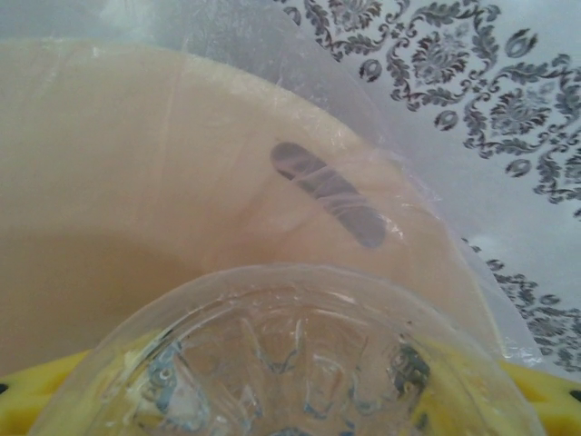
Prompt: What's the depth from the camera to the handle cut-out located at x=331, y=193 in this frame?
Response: around 0.208 m

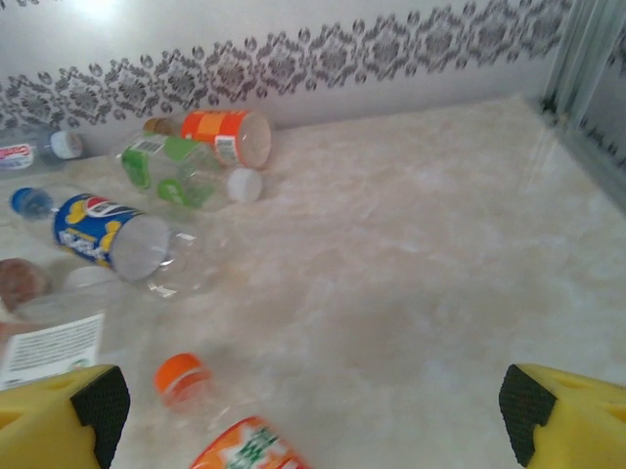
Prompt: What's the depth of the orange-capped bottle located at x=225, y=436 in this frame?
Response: around 0.185 m

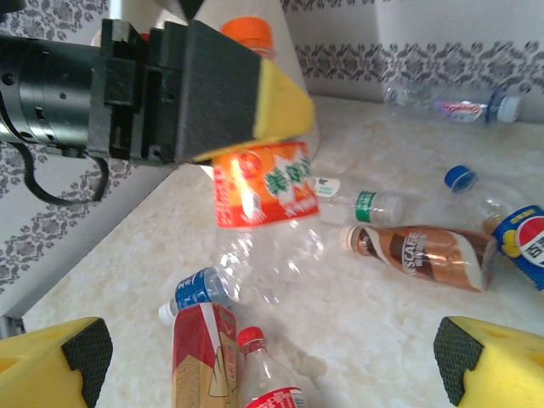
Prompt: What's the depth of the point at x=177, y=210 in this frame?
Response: around 0.646 m

